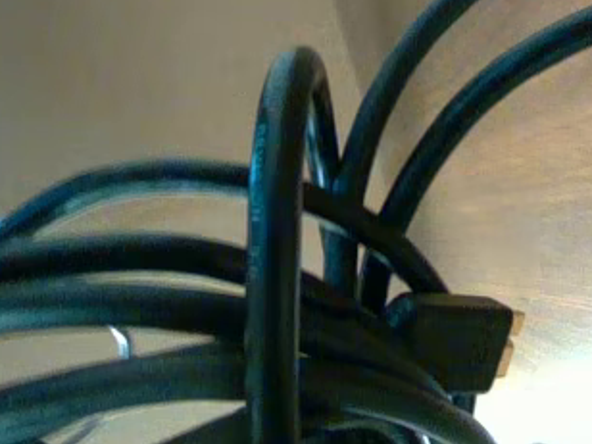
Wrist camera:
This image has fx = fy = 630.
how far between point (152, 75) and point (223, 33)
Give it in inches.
4.3
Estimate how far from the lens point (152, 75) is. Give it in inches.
31.6
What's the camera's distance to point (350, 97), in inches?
34.5
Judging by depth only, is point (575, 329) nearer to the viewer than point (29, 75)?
yes
